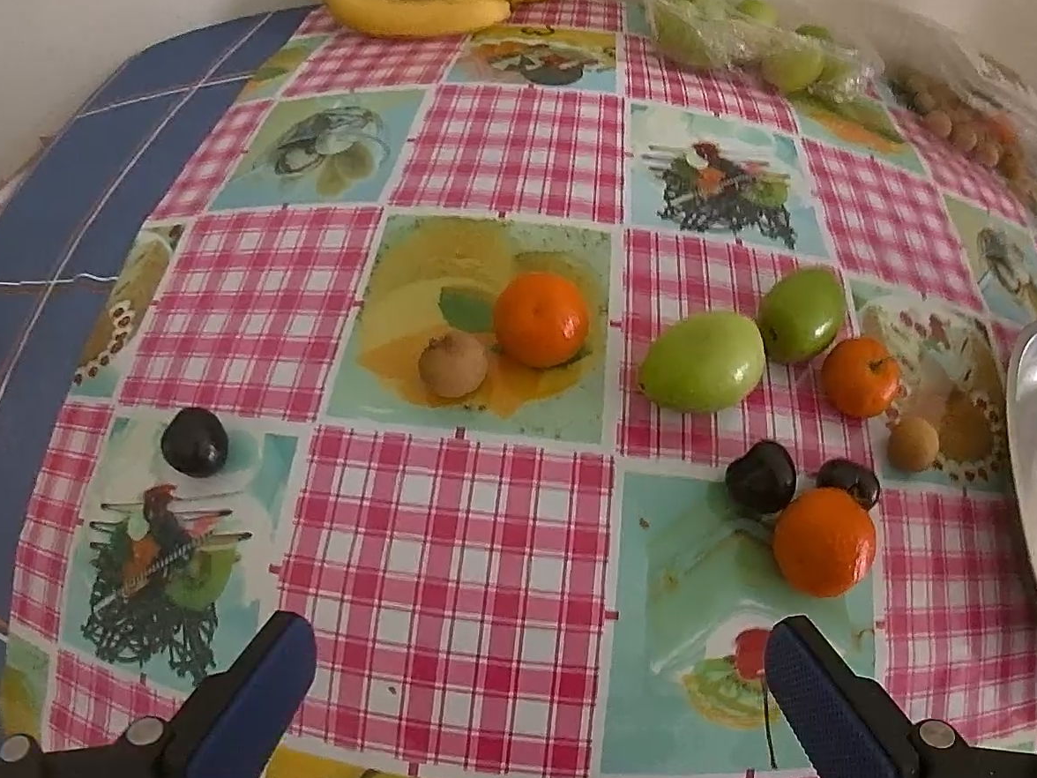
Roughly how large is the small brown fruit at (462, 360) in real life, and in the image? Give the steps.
Physical size: about 2.6 cm
Endpoints: (423, 382), (484, 348)
Apparent size = sqrt((484 - 423)^2 + (382 - 348)^2) = 70 px
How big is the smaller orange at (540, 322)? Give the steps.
Physical size: about 3.8 cm
Endpoints: (540, 272), (540, 368)
Apparent size = 368 - 272 = 96 px
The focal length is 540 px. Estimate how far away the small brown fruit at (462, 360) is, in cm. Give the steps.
Distance = focal length * physical size / apparent size = 540 * 2.6 / 70 = 20.1 cm
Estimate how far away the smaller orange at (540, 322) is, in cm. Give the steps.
Distance = focal length * physical size / apparent size = 540 * 3.8 / 96 = 21.4 cm
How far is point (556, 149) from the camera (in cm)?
27.3
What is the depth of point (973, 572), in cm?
19.4
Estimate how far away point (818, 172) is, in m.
0.280
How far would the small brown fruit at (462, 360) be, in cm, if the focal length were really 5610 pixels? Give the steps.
Distance = focal length * physical size / apparent size = 5610 * 2.6 / 70 = 208.4 cm
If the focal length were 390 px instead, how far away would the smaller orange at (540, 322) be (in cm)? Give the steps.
Distance = focal length * physical size / apparent size = 390 * 3.8 / 96 = 15.4 cm
